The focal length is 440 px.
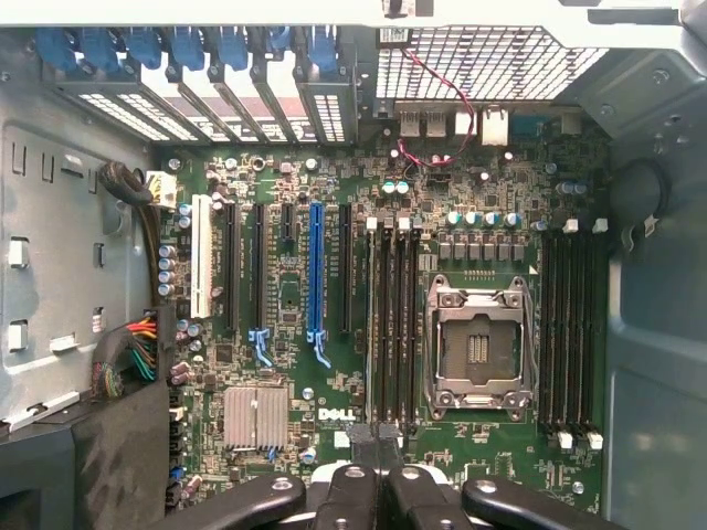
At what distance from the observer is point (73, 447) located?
20.0 centimetres

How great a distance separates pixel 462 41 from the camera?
200mm

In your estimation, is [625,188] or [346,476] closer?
[346,476]

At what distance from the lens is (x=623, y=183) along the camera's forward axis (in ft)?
0.955

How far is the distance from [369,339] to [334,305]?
1.60 inches

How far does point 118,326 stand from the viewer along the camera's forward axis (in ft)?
0.917

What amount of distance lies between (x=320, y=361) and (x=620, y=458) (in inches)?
8.44

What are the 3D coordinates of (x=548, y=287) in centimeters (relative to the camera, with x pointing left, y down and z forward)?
(-14.0, 1.3, 30.9)

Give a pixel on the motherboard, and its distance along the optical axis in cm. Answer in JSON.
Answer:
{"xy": [333, 388], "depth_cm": 31.5}

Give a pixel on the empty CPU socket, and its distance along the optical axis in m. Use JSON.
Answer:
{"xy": [478, 348], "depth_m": 0.310}

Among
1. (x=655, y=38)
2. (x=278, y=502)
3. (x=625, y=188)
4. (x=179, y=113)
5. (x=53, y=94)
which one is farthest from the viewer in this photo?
(x=625, y=188)

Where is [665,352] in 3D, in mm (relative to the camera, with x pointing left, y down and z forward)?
(-182, 48, 250)

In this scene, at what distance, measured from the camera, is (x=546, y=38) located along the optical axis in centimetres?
19.7

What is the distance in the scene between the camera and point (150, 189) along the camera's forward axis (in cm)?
28.4

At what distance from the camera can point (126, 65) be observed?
20.5cm

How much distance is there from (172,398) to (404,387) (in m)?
0.167

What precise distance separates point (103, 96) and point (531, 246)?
282mm

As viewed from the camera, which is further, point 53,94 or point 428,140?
point 428,140

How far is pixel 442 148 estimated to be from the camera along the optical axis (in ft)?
1.021
